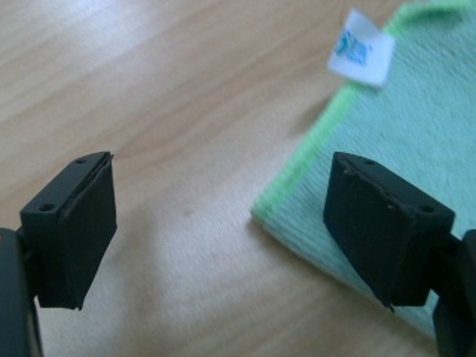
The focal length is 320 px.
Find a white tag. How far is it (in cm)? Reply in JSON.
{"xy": [357, 49], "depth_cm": 11.9}
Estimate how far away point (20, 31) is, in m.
0.165
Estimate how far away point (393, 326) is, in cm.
10.1
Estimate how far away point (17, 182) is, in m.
0.130
